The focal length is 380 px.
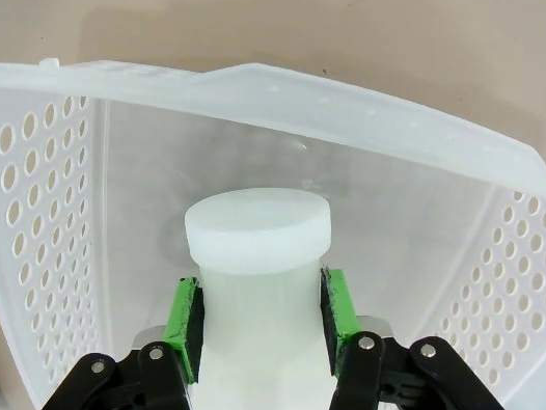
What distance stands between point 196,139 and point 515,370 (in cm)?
17.1

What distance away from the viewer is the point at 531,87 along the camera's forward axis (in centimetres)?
14.0

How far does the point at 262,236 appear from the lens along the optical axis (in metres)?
0.12

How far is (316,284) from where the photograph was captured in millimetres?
134

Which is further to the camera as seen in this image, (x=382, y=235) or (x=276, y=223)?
(x=382, y=235)

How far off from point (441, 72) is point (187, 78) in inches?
4.54

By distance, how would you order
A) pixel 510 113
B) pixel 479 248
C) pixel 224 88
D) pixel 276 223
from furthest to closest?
pixel 479 248 → pixel 510 113 → pixel 276 223 → pixel 224 88

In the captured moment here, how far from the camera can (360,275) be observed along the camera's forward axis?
0.607 ft

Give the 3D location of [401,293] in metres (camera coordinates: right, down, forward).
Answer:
(0.069, 0.047, 0.192)

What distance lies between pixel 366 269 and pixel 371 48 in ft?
0.34

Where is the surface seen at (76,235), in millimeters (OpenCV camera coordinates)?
(-82, 12, 143)

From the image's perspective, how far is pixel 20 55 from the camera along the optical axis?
12.6 centimetres

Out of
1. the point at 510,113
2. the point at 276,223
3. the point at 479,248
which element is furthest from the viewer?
the point at 479,248

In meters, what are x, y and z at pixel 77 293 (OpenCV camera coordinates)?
(-0.089, 0.040, 0.152)

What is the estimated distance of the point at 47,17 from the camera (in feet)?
0.39

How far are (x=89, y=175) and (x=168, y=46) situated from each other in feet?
0.21

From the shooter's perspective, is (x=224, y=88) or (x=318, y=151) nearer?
(x=224, y=88)

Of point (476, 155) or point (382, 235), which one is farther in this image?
point (382, 235)

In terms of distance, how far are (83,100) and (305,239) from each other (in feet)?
0.31

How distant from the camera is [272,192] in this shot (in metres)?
0.14

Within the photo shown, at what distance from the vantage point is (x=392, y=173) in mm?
159

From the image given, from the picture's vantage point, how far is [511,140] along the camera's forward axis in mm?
75

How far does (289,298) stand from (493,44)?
13.4cm
